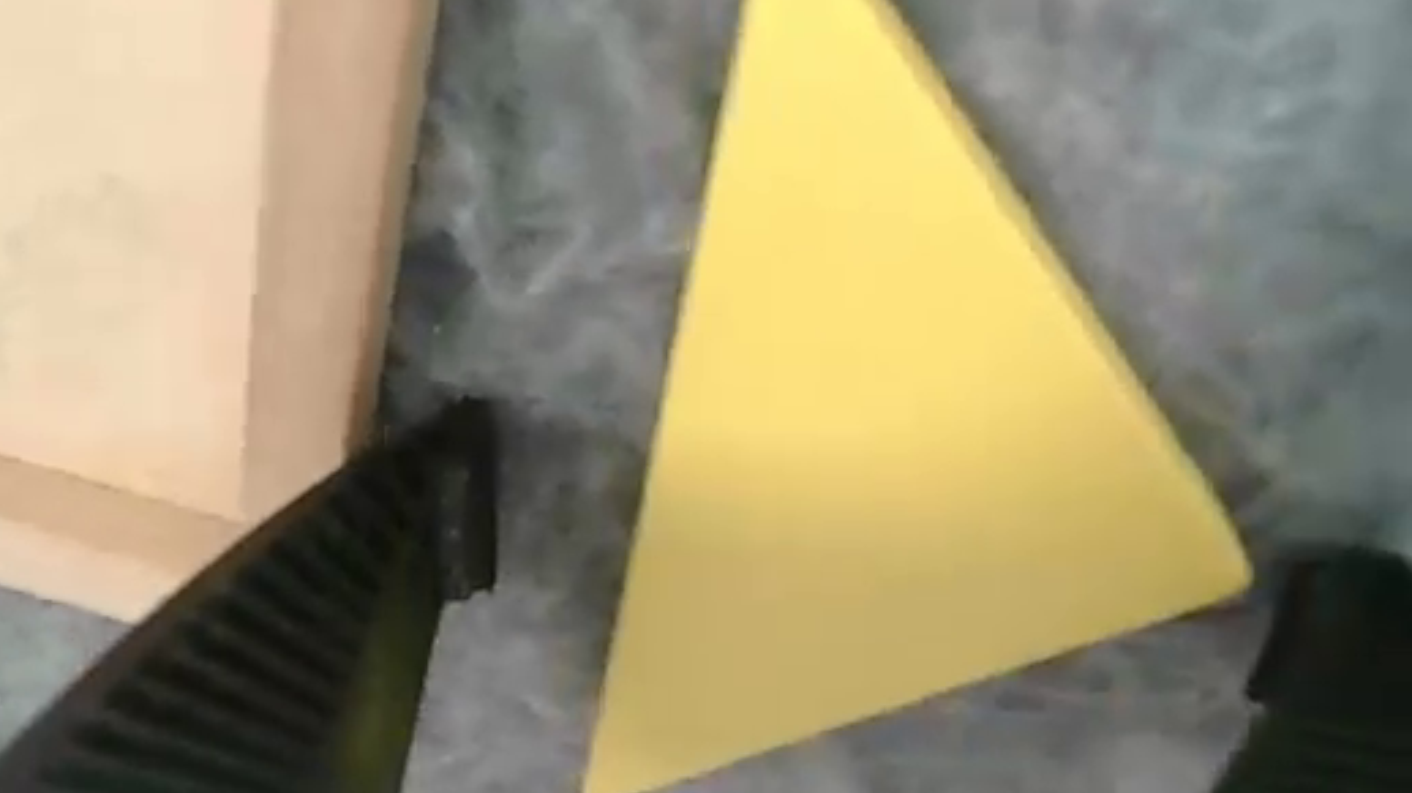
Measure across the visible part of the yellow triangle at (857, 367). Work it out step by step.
Real span ≈ 4.3 cm
Opposite edges: (676, 331), (1173, 431)
Apparent span = √((1173 − 676)² + (431 − 331)²) = 507 px
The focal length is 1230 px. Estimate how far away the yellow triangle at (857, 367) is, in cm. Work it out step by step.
Depth = focal length × real span / apparent span = 1230 × 4.3 / 507 = 10.4 cm
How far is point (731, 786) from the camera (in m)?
0.149
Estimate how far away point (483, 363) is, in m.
0.119
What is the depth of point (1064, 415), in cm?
10.5
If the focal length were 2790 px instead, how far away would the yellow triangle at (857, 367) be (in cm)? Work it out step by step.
Depth = focal length × real span / apparent span = 2790 × 4.3 / 507 = 23.7 cm
